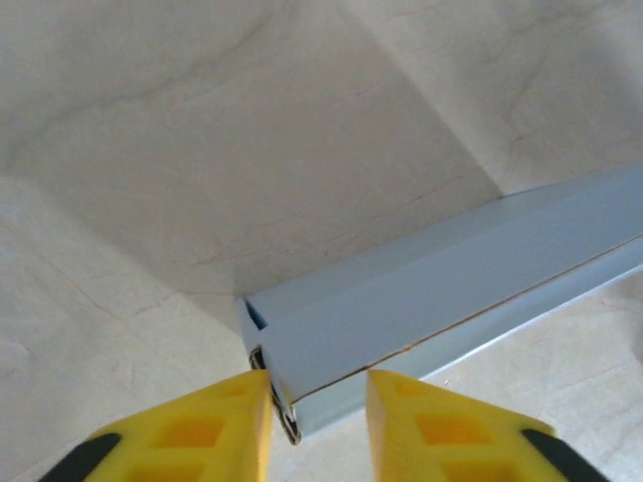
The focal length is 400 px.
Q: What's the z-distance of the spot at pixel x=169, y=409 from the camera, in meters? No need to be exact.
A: 0.07 m.
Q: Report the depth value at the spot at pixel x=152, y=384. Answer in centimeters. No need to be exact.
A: 22 cm.
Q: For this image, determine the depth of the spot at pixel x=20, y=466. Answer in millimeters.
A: 206 mm.
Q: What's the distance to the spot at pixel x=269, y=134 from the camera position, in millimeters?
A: 247 mm.
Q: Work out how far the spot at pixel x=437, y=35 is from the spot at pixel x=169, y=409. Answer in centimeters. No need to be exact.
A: 30 cm.
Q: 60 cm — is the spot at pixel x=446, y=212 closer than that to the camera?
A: Yes.
